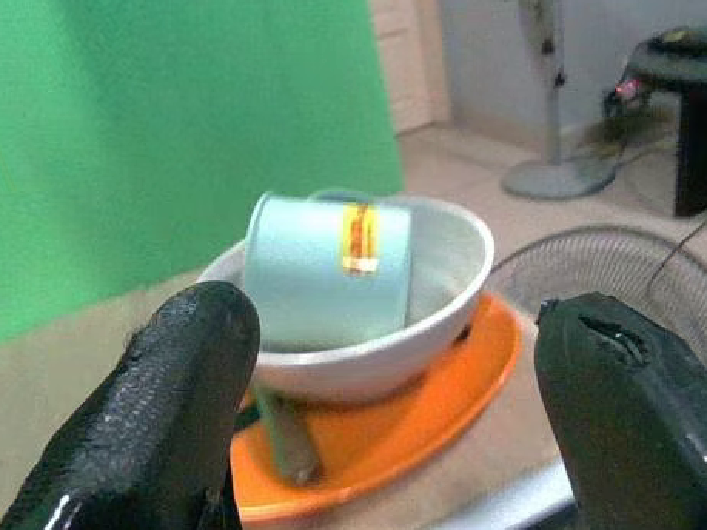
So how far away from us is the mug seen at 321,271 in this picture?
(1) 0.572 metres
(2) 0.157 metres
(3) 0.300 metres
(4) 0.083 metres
(3) 0.300 metres
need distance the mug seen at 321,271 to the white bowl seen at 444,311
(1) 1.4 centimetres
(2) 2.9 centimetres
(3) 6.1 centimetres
(3) 6.1 centimetres
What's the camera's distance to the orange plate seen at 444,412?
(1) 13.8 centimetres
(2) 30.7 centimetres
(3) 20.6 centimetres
(2) 30.7 centimetres
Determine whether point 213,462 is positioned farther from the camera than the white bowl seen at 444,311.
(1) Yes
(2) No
(2) No
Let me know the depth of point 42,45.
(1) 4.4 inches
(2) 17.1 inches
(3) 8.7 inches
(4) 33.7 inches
(2) 17.1 inches
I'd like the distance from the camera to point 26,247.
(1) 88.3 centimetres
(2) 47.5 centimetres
(2) 47.5 centimetres
